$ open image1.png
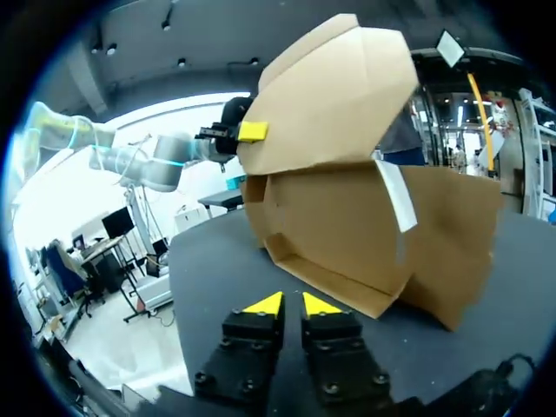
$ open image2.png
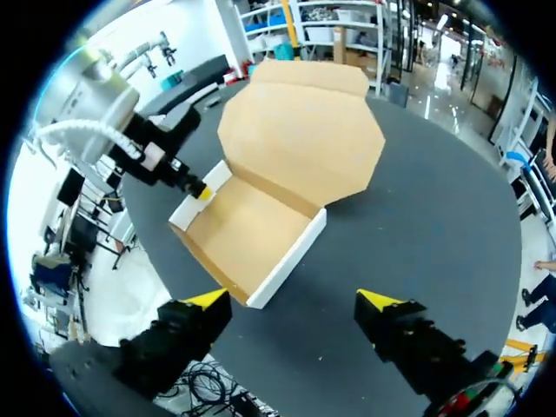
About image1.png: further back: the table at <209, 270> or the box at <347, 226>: table
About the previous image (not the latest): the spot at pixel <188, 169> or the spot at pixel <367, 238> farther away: spot at pixel <188, 169>
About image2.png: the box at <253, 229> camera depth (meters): 0.3
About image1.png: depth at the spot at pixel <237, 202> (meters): 1.4
